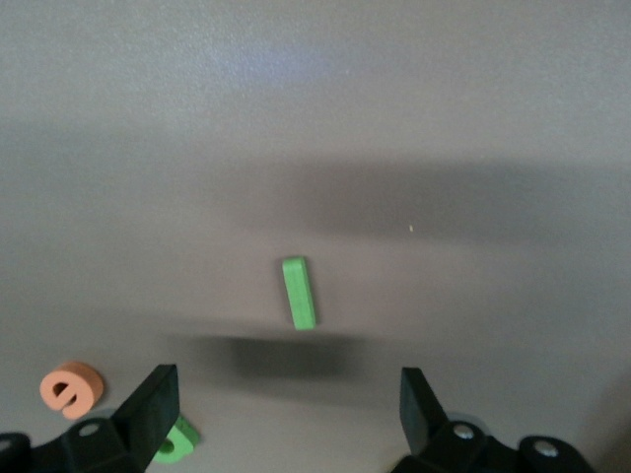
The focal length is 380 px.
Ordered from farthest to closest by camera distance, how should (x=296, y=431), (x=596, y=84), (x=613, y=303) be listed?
(x=296, y=431)
(x=613, y=303)
(x=596, y=84)

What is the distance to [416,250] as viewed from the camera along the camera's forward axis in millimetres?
160

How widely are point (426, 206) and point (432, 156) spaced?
0.020 m

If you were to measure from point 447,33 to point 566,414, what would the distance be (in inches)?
7.02

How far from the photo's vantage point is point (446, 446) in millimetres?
99

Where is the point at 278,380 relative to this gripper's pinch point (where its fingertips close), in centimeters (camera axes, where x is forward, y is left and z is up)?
(1.7, 0.8, -0.8)

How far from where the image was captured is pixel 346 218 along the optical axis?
157 mm

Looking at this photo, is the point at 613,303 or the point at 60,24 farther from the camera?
the point at 613,303

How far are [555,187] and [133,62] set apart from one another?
17.1 centimetres

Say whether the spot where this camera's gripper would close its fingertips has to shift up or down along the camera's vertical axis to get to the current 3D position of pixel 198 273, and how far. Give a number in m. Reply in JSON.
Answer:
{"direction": "up", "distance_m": 0.044}

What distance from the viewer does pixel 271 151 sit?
0.495 ft

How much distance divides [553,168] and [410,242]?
0.204 feet

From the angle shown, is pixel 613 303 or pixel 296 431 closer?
pixel 613 303

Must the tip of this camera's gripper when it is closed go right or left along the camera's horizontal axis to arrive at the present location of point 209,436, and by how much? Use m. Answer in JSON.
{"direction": "left", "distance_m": 0.044}

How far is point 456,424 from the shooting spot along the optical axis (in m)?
0.107

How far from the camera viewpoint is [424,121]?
0.145m

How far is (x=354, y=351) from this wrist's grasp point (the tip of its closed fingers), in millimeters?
31

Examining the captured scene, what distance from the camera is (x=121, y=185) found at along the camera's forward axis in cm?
15.7

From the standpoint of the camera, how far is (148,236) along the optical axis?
16.3cm

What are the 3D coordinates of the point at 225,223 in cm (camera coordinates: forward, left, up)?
(16.0, 3.9, 0.6)

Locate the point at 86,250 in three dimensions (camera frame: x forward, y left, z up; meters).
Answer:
(0.166, 0.102, -0.006)

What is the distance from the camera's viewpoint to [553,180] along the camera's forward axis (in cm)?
14.9

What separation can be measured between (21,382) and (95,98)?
0.478 ft

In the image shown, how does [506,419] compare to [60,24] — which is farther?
[506,419]

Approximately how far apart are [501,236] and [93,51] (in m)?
0.176

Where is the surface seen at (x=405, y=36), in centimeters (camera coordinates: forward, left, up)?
(13.7, -3.2, 7.3)

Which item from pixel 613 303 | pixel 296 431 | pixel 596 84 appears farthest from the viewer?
pixel 296 431
